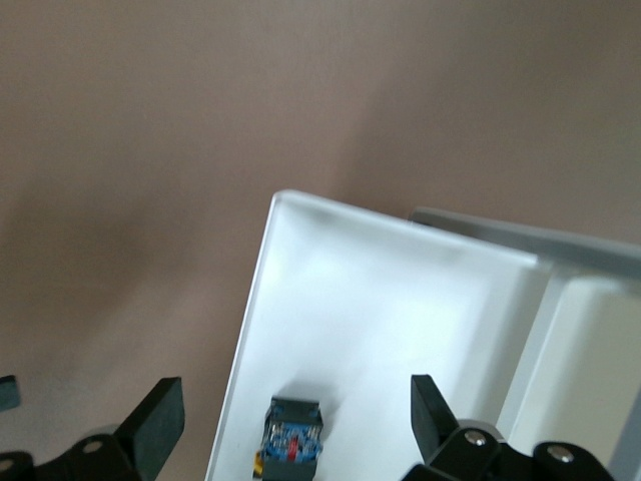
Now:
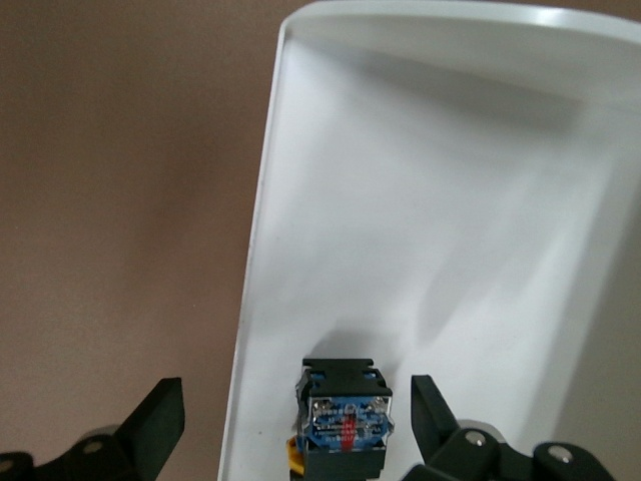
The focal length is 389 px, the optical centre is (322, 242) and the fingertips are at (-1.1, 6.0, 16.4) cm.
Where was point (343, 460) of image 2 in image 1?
[288, 467]
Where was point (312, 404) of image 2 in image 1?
[271, 426]
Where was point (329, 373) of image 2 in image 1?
[286, 407]
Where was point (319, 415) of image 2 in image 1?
[275, 434]
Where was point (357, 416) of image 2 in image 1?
[299, 437]
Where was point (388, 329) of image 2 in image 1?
[331, 382]
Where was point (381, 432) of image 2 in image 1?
[314, 450]
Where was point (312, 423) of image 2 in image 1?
[270, 439]
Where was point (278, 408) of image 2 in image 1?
[252, 429]
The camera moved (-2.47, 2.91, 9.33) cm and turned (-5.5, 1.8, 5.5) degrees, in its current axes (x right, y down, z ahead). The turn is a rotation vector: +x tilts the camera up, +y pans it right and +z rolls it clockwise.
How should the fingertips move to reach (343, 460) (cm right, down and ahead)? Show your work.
Same point in image 1: (288, 467)
Lens distortion: small
Corrected for the turn = (288, 467) rotated by (5.5, -1.8, -5.5) degrees = (297, 423)
Disparity in x = 297 − 343 = -46 px
Pixels from centre = 297 − 322 = -25 px
Depth = (focal length × move right − pixels from centre × move ahead) ÷ disparity = (389 × (-2.47) − (-25) × 9.33) ÷ (-46) = (-960.83 − (-233.25)) ÷ (-46) = -727.58 ÷ (-46) = 15.8 cm
Right of the camera ≈ 0.8 cm
Down from the camera ≈ 9.0 cm
From the fingertips = (right, down, depth) − fingertips = (0.8, 9.0, 15.8) − (-1.1, 6.0, 16.4) = (1.9, 3.0, -0.6) cm
Between the fingers? no
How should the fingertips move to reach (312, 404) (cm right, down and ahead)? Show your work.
Same point in image 1: (271, 426)
Lens distortion: small
Corrected for the turn = (271, 426) rotated by (5.5, -1.8, -5.5) degrees = (276, 387)
Disparity in x = 276 − 312 = -36 px
Pixels from centre = 276 − 322 = -46 px
Depth = (focal length × move right − pixels from centre × move ahead) ÷ disparity = (389 × (-2.47) − (-46) × 9.33) ÷ (-36) = (-960.83 − (-429.18)) ÷ (-36) = -531.65 ÷ (-36) = 14.8 cm
Right of the camera = (x − centre x) × depth ÷ focal length = (312 − 322) × 14.8 ÷ 389 = -0.4 cm
Down from the camera = (y − centre y) × depth ÷ focal length = (404 − 242) × 14.8 ÷ 389 = 6.2 cm
From the fingertips = (right, down, depth) − fingertips = (-0.4, 6.2, 14.8) − (-1.1, 6.0, 16.4) = (0.7, 0.2, -1.6) cm
Between the fingers? yes
